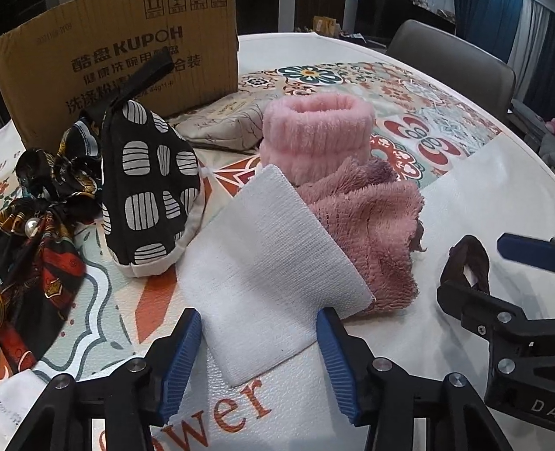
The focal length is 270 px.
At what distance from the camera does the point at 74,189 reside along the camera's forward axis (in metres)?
0.135

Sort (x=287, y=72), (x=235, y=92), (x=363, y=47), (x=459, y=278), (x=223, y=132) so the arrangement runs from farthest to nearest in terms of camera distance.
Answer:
(x=363, y=47)
(x=287, y=72)
(x=235, y=92)
(x=223, y=132)
(x=459, y=278)

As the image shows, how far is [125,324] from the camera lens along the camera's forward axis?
11.4 cm

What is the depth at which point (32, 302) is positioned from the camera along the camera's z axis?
0.100 meters

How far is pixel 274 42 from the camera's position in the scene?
52.0 cm

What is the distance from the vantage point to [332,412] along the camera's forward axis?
0.315ft

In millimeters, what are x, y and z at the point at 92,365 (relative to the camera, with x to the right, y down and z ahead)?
(-92, 69, 97)

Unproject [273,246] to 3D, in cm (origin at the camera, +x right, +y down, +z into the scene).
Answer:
(-0.2, 0.9, 11.3)

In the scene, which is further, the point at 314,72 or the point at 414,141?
the point at 314,72

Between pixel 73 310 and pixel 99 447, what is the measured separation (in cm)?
7.9

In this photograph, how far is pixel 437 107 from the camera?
340 mm

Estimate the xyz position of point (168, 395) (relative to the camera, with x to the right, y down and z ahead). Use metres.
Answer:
(-0.032, 0.050, 0.063)

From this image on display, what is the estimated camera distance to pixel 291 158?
0.546 ft

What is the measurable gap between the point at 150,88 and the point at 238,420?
0.262 m

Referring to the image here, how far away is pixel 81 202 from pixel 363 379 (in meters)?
0.182

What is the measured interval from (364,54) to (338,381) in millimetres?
666

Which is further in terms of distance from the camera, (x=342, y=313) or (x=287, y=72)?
(x=287, y=72)

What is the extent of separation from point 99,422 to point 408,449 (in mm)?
127

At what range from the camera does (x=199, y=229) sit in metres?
0.156

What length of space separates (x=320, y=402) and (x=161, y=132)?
0.509 feet

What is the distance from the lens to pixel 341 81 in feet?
1.138

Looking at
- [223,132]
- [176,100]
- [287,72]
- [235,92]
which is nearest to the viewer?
[223,132]

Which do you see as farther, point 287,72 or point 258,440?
point 287,72
